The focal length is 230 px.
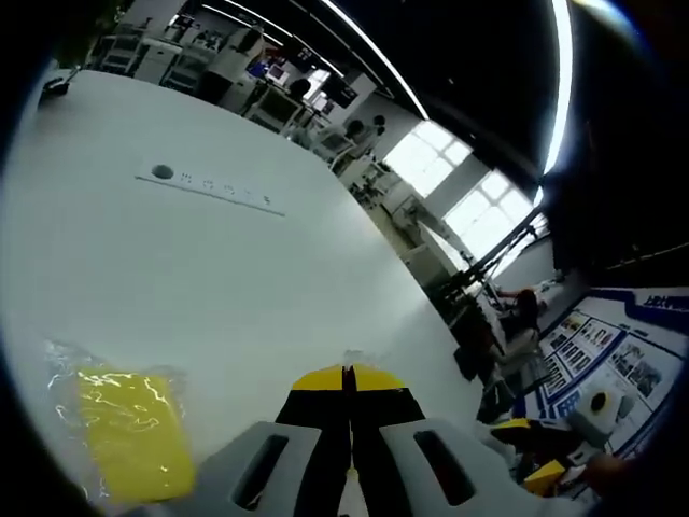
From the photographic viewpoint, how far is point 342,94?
2.88m

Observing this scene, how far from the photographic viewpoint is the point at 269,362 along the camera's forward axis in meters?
0.20

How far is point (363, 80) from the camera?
494.5cm

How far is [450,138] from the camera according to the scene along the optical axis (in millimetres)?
4557

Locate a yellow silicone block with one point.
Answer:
(135, 431)

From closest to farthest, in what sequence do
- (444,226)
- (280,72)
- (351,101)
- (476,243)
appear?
(280,72)
(351,101)
(476,243)
(444,226)

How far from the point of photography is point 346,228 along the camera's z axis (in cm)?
60.1

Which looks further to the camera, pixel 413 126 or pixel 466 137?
pixel 413 126

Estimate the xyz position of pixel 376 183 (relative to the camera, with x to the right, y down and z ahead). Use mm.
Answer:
(578, -1553, 4520)

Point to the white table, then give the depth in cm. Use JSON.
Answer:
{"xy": [215, 280], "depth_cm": 22.4}

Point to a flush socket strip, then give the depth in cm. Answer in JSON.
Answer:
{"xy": [210, 189], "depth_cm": 31.4}

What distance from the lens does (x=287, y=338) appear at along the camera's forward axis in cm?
24.3

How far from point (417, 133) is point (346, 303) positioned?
19.720 ft

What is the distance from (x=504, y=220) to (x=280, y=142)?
4.64 metres

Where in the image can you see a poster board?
(603,355)

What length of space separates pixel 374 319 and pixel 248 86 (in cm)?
300.4

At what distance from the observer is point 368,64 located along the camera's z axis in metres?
4.19

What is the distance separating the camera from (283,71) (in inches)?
89.95

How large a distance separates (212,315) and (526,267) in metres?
4.64

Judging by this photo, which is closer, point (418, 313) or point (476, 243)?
point (418, 313)

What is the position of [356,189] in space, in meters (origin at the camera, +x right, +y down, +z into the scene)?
(0.181, -1.473, 4.668)
